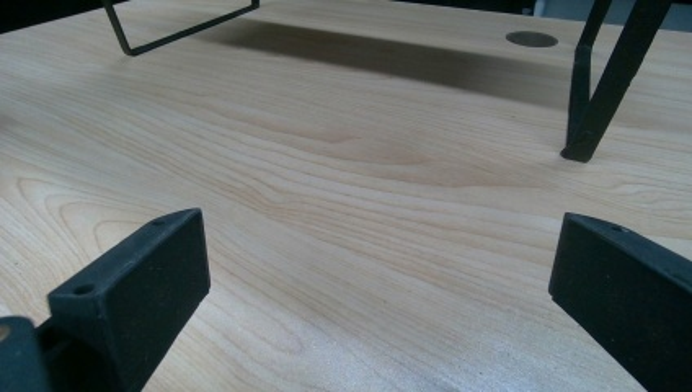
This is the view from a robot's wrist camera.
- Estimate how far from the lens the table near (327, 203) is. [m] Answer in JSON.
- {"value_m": 0.160}
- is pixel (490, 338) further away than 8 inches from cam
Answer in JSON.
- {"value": false}
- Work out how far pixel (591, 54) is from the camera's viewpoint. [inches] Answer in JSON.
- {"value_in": 10.9}
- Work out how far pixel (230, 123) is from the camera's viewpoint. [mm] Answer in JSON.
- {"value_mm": 214}
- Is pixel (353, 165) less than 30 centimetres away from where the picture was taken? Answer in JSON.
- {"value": true}
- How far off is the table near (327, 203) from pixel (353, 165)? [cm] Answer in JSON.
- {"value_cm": 3.0}
